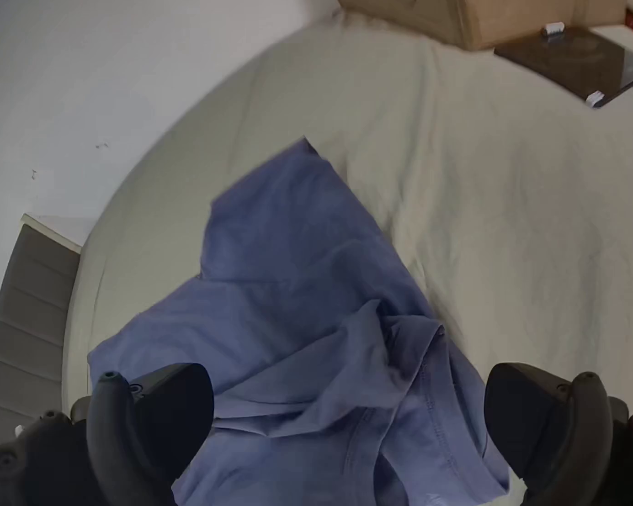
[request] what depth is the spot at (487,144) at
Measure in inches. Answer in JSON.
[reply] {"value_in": 7.1}
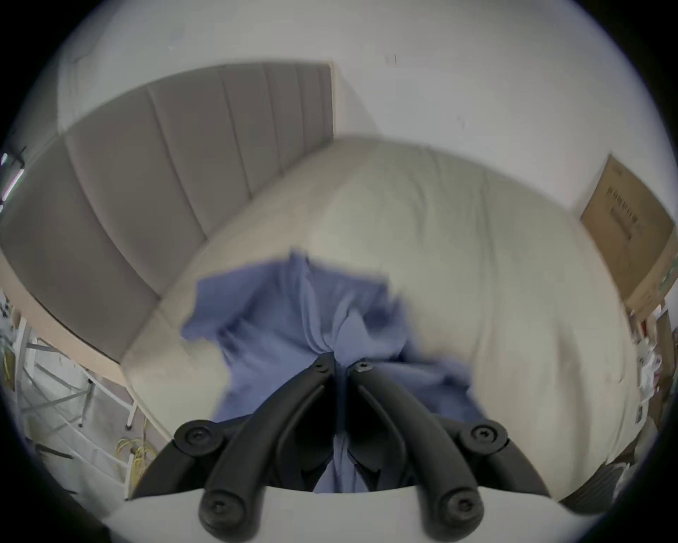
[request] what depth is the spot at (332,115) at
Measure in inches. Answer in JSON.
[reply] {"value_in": 27.5}
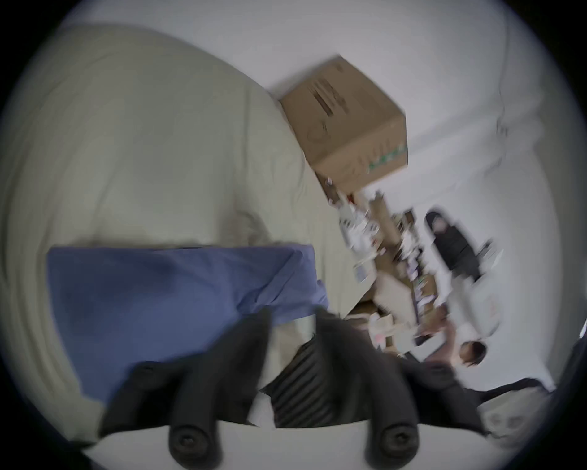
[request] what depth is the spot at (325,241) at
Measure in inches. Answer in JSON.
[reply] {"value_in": 24.8}
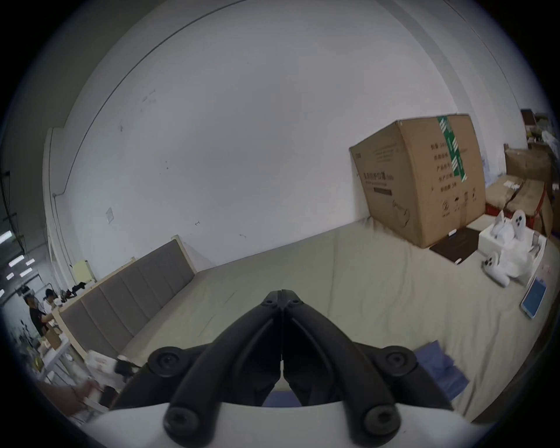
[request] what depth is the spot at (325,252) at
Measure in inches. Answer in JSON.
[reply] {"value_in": 32.3}
